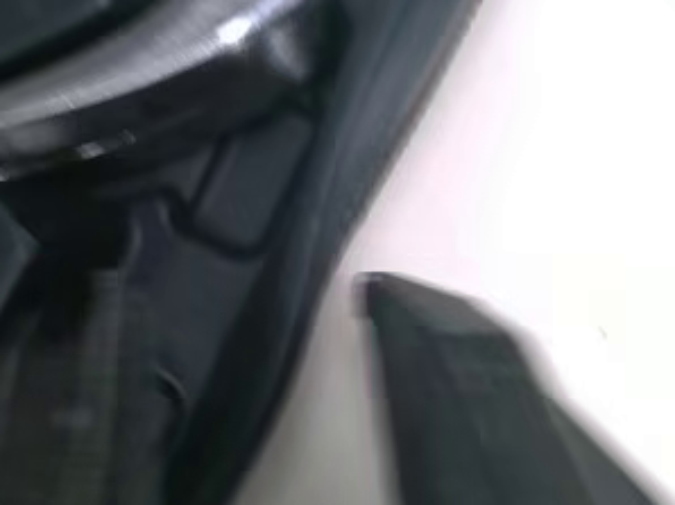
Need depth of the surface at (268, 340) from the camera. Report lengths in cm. 9.5 cm
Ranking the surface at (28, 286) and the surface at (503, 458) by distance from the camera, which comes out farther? the surface at (28, 286)
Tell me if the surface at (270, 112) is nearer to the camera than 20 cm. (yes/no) yes
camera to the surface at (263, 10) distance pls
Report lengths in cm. 9.1 cm
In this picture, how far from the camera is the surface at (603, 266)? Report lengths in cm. 11.0 cm
